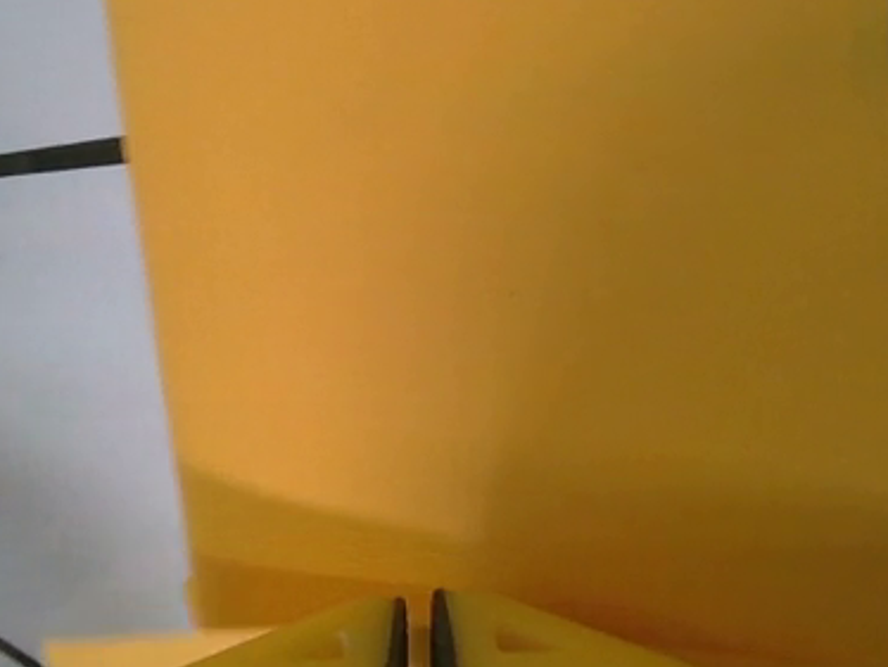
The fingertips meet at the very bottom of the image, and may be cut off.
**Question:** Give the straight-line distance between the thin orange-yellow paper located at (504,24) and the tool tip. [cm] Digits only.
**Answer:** 6.1

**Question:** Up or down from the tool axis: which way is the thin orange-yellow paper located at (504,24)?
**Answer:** up

